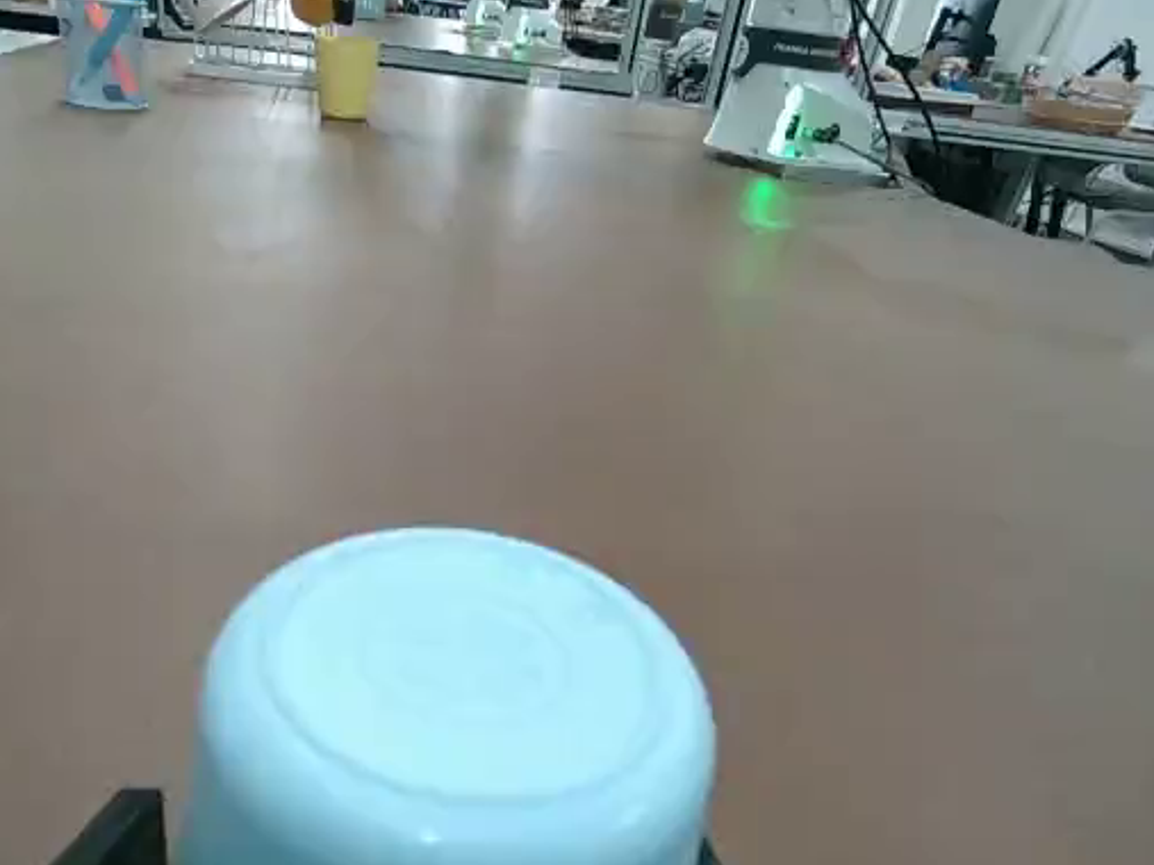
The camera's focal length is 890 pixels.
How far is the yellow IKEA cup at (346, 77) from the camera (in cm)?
104.6
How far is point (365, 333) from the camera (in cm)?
41.2
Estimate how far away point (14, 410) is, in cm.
30.6
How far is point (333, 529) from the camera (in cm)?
26.4
